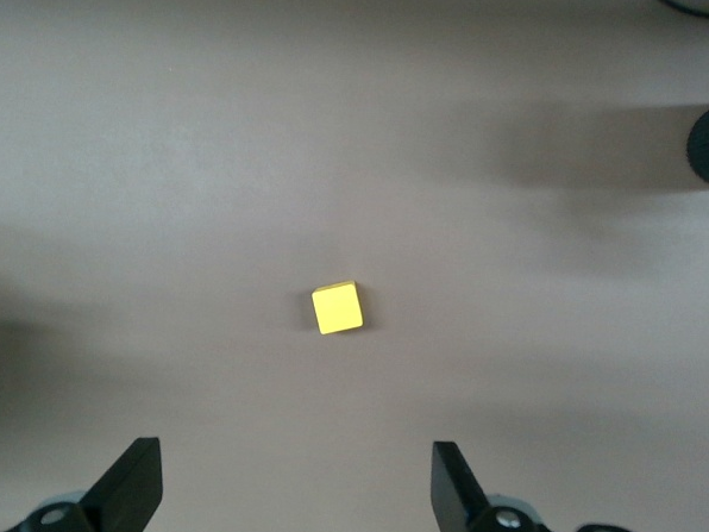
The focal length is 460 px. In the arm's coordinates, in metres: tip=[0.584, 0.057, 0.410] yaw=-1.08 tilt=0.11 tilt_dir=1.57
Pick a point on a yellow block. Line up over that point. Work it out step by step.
Yellow block: pixel (337, 304)
Where the gripper would land: (348, 316)
Gap right in the picture ~ -0.013 m
Gap up in the picture ~ 0.015 m
Picture right, in the arm's axes = (cos(yaw), sin(yaw)) = (cos(-1.08), sin(-1.08)) = (0.471, -0.882)
Picture up, in the arm's axes = (-sin(yaw), cos(yaw)) = (0.882, 0.471)
Move = gap right * picture right + gap up * picture up = -0.013 * (0.471, -0.882) + 0.015 * (0.882, 0.471) = (0.007, 0.019) m
Goal = tip + move = (0.584, 0.057) + (0.007, 0.019) = (0.591, 0.076) m
Distance to move = sqrt(0.007**2 + 0.019**2) = 0.02025 m
Lined up to begin with (within 0.02 m)? 0.02025 >= 0.02, so no
